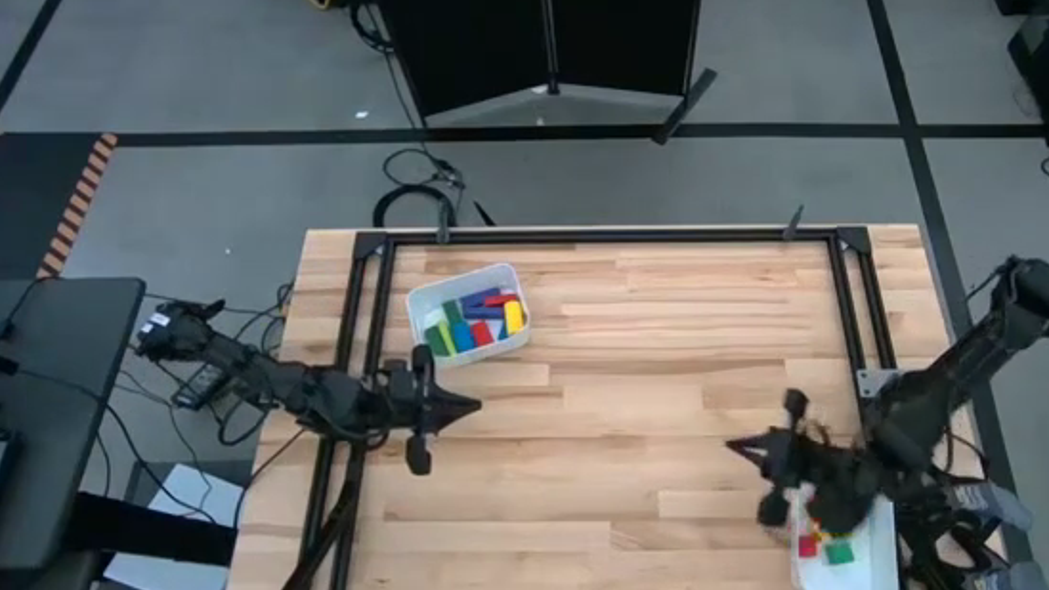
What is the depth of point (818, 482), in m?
0.765
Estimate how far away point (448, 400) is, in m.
0.884
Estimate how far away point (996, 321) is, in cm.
68.6
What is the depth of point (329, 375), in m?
0.788
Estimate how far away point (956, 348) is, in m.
0.820
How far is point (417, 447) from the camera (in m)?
0.821
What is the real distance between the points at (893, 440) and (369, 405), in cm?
67.9
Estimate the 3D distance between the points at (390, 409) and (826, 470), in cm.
57.6
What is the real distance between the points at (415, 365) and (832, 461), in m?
0.586
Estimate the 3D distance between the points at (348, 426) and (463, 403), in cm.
15.9
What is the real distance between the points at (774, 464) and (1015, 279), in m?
0.361
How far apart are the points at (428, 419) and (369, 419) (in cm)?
8.1
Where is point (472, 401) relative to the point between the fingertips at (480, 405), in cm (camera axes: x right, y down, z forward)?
-1.0, -0.6, -0.6
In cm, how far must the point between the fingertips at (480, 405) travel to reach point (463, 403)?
2.5
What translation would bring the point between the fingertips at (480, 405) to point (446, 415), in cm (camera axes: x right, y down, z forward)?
-4.3, 1.0, -2.8
